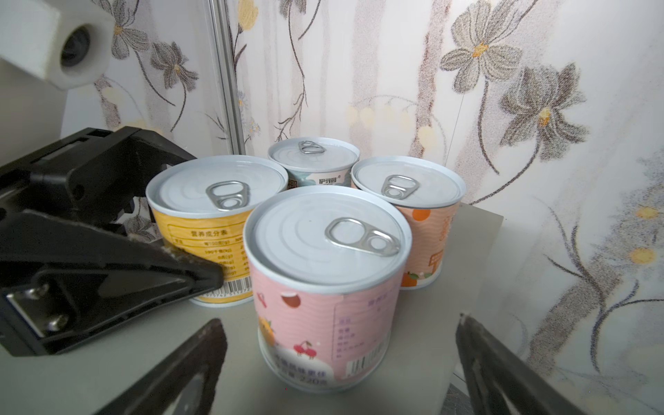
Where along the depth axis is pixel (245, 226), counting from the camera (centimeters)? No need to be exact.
10 centimeters.
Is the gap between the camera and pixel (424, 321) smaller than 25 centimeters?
Yes.
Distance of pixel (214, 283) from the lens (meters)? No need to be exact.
0.13 meters.
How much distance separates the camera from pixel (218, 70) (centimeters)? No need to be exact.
63 centimeters.
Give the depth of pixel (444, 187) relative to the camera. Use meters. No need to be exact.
0.15 meters.
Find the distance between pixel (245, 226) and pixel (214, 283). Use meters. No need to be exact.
0.05 meters.
